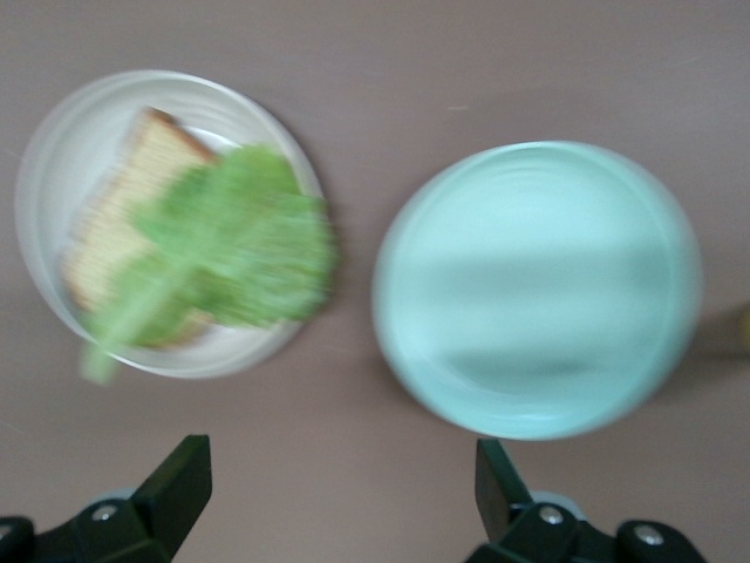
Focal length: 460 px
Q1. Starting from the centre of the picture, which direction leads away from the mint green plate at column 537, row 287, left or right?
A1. left

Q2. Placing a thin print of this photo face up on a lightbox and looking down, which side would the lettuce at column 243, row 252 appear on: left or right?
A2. left

